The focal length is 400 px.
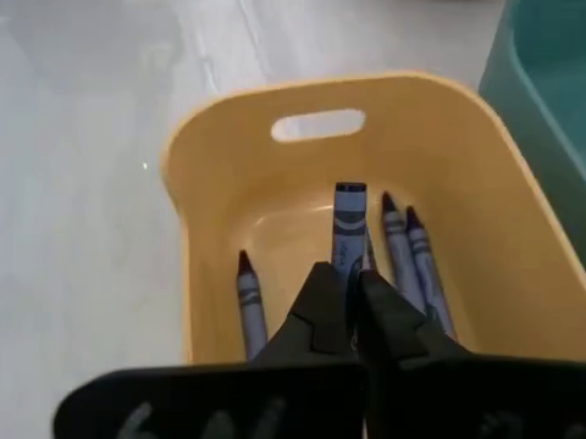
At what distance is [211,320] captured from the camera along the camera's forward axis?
12.6 centimetres

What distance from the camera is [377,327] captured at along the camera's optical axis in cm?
7.3

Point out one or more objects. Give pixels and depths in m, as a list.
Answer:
- short blue-grey crayon (349, 226): 0.108 m
- small yellow plastic bin (380, 232): 0.165 m

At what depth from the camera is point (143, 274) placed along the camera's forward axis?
164mm

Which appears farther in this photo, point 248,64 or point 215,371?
point 248,64

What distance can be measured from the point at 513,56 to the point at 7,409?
0.737 feet

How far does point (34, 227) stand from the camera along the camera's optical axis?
0.174m

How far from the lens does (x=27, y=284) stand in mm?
162

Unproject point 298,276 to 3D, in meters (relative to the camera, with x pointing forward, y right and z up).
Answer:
(0.159, 0.002, -0.023)

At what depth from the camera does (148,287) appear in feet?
0.530

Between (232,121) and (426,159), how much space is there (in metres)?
0.076

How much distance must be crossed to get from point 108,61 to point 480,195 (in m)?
0.202

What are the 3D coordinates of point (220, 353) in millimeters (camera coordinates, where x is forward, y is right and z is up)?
(125, -23, -42)

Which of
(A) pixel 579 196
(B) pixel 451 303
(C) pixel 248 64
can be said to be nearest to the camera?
(A) pixel 579 196

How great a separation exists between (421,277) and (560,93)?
0.449 feet

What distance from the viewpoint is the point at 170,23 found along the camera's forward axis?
0.233 meters

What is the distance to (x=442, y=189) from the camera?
0.153 metres

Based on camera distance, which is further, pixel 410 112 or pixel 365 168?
pixel 365 168
